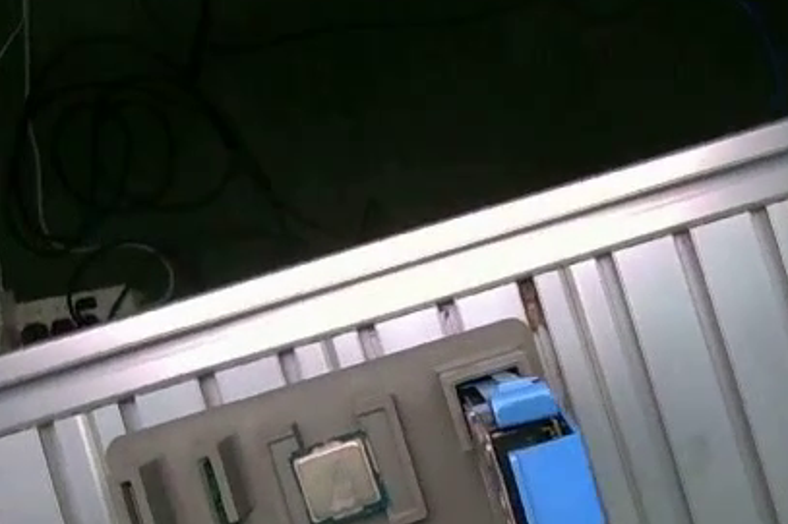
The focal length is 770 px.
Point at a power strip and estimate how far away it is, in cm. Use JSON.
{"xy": [16, 323], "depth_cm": 117.5}
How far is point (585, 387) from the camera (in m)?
0.37
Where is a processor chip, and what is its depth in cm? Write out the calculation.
Pixel: (337, 482)
Edge pixels: (326, 443), (350, 518)
Size in the image = sqrt((350 - 326)^2 + (518 - 443)^2) = 79 px
Physical size: about 3.6 cm
Distance from the camera = focal length * physical size / size in the image = 770 * 3.6 / 79 = 35.1 cm
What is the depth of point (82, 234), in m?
1.21
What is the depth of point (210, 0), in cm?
121.6
